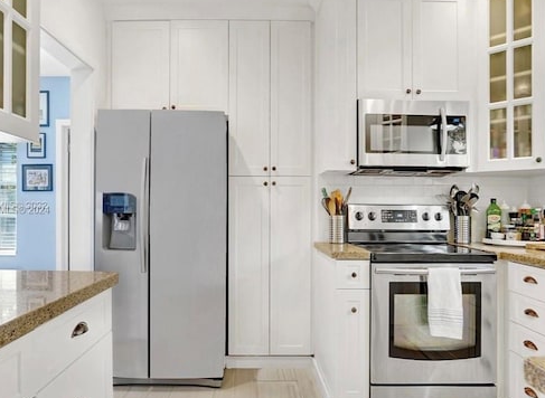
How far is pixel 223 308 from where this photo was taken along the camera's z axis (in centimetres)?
264

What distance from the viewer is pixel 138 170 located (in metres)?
2.62

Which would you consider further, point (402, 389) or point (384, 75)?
point (384, 75)

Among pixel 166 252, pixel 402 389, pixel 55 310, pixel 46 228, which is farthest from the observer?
pixel 46 228

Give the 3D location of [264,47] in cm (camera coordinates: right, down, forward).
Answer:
(-6, -114, 307)

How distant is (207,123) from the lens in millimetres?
2659

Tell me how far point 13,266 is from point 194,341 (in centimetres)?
245

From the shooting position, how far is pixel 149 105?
303cm

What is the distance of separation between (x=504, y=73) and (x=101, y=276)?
8.68 ft

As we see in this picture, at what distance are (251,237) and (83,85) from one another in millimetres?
1574

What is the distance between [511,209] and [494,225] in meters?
0.20

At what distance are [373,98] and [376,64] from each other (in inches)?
9.2

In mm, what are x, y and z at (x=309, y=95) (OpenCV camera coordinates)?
(276, -779, 3086)

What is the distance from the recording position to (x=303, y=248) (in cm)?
304

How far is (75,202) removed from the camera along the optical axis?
2.72m

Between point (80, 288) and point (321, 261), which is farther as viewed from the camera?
point (321, 261)

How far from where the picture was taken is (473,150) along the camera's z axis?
9.06 feet

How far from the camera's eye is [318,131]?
114 inches

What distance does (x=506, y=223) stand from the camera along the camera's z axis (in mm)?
2923

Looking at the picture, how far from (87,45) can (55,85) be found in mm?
1582

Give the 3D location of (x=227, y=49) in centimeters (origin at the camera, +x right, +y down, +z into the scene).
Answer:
(-34, -111, 305)

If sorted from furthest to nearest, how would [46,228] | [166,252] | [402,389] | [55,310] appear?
[46,228]
[166,252]
[402,389]
[55,310]

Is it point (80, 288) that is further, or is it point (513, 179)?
point (513, 179)
